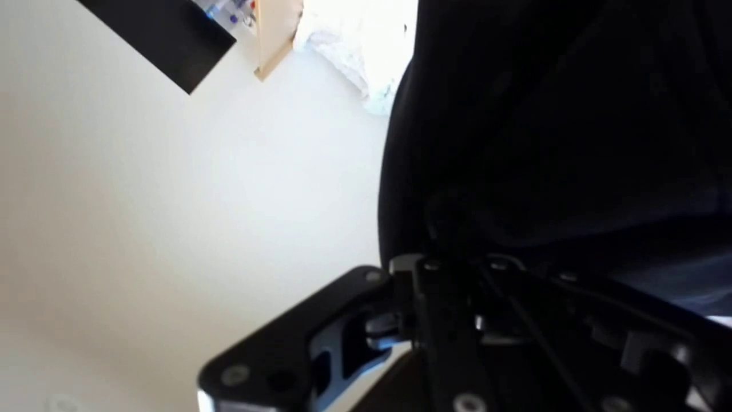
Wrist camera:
(1) From the camera's point of view, is the surface at column 289, row 105 more than 4 meters away? Write 1 for yes and 0 for no.
Solution: 0
(2) From the camera's point of view, is the surface at column 185, row 209 more than 1 meter away? Write 1 for yes and 0 for no.
Solution: 1
(3) From the camera's point of view, is the surface at column 286, row 146 more than 1.3 meters away? Write 1 for yes and 0 for no.
Solution: 1
(4) From the camera's point of view, is the surface at column 570, row 380 more than 0.04 meters away? Write 1 for yes and 0 for no.
Solution: 1
(5) From the camera's point of view, is the surface at column 95, row 59 more than 5 meters away? Write 1 for yes and 0 for no.
Solution: 0
(6) From the camera's point of view, is the surface at column 262, row 285 more than 5 meters away? Write 1 for yes and 0 for no.
Solution: 0
